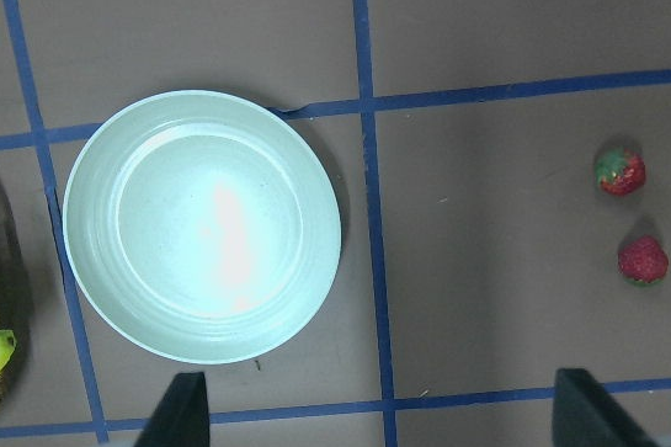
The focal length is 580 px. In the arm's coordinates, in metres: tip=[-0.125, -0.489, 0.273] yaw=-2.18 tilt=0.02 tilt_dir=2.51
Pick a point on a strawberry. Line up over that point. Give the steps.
Strawberry: pixel (642, 261)
Going straight down, the gripper lands at: (362, 210)
Offset right in the image: about 0.196 m
Offset up in the image: about -0.035 m
Image right, in the arm's axes = (cos(yaw), sin(yaw)) = (cos(-2.18), sin(-2.18)) = (-0.572, -0.820)
Image up, in the arm's axes = (-sin(yaw), cos(yaw)) = (0.820, -0.572)
Move = offset right * image right + offset up * image up = 0.196 * (-0.572, -0.820) + (-0.035) * (0.820, -0.572) = (-0.141, -0.141) m
Goal = tip + move = (-0.125, -0.489) + (-0.141, -0.141) = (-0.266, -0.630) m
Distance to move = sqrt((-0.141)^2 + (-0.141)^2) = 0.199 m
Lined up before moving (within 0.02 m)? 0.199 >= 0.02, so no
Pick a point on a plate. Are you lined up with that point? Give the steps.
Plate: pixel (201, 216)
Going straight down, the gripper lands at: (362, 210)
Offset right in the image: about -0.119 m
Offset up in the image: about -0.001 m
Image right, in the arm's axes = (cos(yaw), sin(yaw)) = (cos(-2.18), sin(-2.18)) = (-0.572, -0.820)
Image up, in the arm's axes = (-sin(yaw), cos(yaw)) = (0.820, -0.572)
Move = offset right * image right + offset up * image up = -0.119 * (-0.572, -0.820) + (-0.001) * (0.820, -0.572) = (0.067, 0.098) m
Goal = tip + move = (-0.125, -0.489) + (0.067, 0.098) = (-0.058, -0.391) m
Distance to move = sqrt(0.067^2 + 0.098^2) = 0.119 m
Lined up (within 0.02 m)? 0.119 >= 0.02, so no
